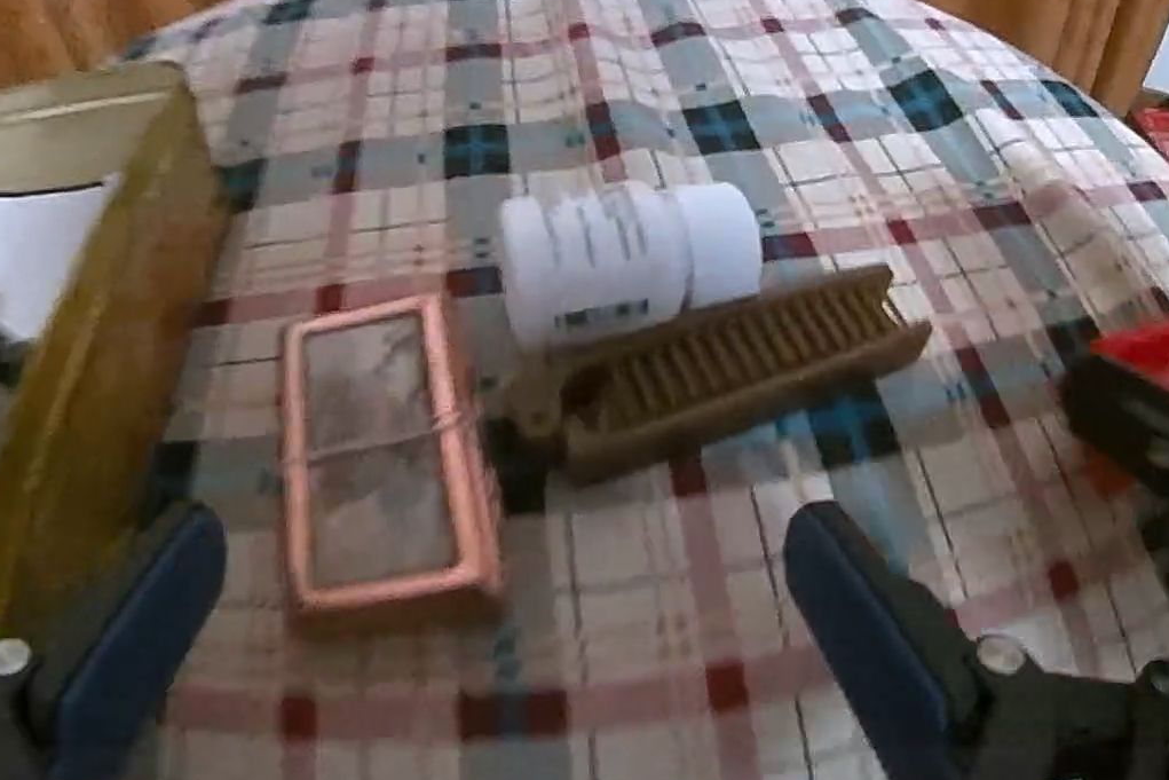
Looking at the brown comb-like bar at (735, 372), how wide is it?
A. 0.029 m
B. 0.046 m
A

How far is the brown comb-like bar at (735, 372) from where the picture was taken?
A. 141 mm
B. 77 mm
A

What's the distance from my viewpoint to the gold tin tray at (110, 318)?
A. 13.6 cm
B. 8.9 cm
A

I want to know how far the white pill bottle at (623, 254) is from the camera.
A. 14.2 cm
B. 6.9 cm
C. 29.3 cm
A

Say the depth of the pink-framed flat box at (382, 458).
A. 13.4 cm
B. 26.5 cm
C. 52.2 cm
A

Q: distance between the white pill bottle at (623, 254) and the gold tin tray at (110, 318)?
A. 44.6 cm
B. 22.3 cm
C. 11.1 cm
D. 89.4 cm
C

